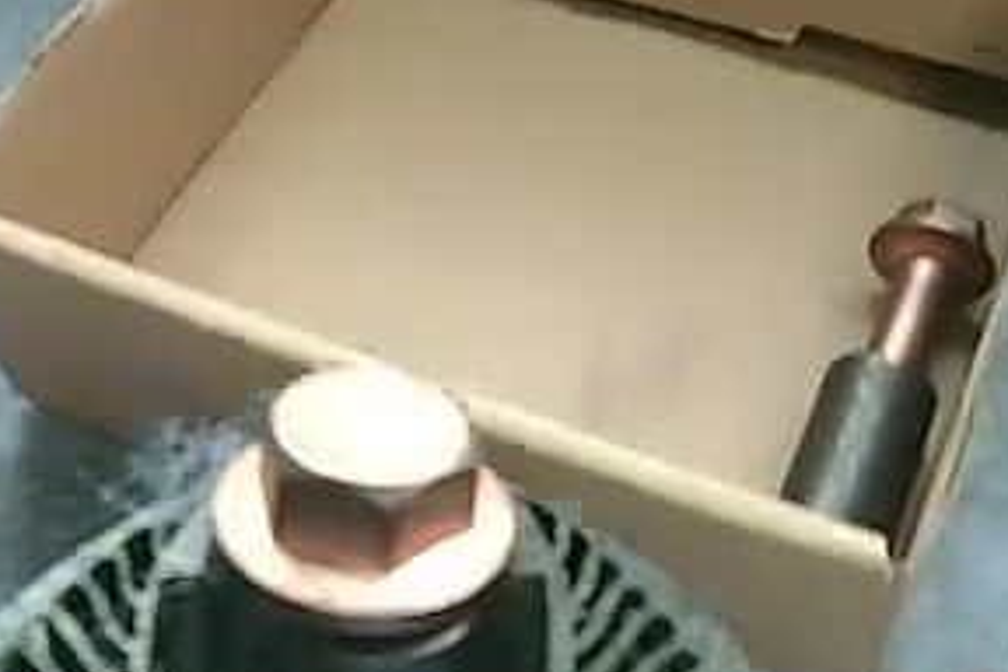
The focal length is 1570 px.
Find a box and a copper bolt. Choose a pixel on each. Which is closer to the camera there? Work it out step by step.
Box: pixel (526, 64), depth ~ 32.0 cm
Copper bolt: pixel (929, 253), depth ~ 25.9 cm
Comparison: 25.9 < 32.0
Closer: copper bolt
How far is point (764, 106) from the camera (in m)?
0.30
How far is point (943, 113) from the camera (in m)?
0.30
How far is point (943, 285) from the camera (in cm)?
25.7
